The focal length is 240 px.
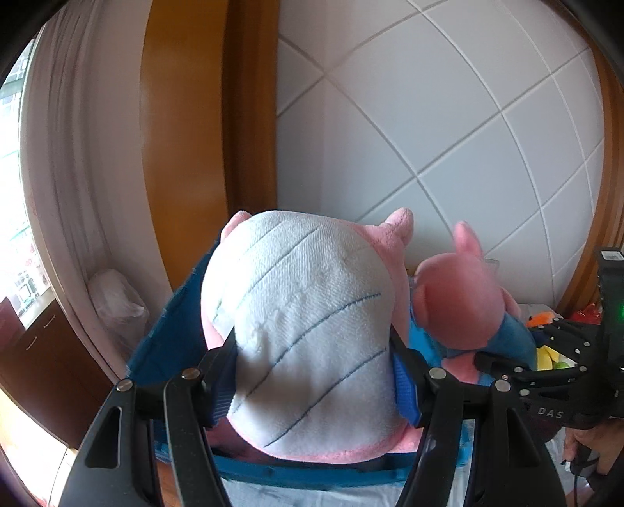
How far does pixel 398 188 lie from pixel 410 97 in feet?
0.959

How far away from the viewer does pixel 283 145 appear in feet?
2.125

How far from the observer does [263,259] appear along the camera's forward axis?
111 millimetres

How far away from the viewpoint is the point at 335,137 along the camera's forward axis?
62.5 centimetres

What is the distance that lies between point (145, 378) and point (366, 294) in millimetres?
298

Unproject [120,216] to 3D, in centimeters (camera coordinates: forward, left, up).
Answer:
(82.9, 89.0, 22.1)

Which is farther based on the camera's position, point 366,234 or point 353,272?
point 366,234

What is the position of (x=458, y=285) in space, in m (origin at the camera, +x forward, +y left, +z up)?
(0.157, -0.111, -0.016)

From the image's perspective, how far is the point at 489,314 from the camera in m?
0.143

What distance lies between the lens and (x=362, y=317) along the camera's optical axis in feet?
0.333

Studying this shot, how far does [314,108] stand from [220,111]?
268 millimetres

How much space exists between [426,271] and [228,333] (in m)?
0.160

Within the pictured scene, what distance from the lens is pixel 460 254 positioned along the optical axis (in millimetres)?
173

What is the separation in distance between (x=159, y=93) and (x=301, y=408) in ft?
2.472

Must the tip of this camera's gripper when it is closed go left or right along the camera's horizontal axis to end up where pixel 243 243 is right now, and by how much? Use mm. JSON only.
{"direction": "left", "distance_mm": 35}

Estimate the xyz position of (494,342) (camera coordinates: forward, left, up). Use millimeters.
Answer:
(148, -151, -65)

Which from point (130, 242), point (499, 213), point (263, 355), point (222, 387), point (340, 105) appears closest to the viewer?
point (222, 387)

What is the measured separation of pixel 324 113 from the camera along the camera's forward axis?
0.590 metres

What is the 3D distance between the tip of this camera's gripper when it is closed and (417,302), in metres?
0.099

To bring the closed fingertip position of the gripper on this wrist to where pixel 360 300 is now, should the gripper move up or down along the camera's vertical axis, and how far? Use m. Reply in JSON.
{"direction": "up", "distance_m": 0.019}

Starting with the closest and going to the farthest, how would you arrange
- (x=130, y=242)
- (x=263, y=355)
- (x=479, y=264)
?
(x=263, y=355), (x=479, y=264), (x=130, y=242)

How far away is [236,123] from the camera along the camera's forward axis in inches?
20.89

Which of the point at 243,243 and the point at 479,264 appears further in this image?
the point at 479,264

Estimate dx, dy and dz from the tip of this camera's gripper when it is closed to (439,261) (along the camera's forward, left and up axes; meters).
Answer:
(0.050, -0.107, 0.037)

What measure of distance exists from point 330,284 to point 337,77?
2.257 ft

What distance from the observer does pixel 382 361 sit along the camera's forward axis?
9.6 centimetres

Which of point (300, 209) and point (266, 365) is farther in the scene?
point (300, 209)
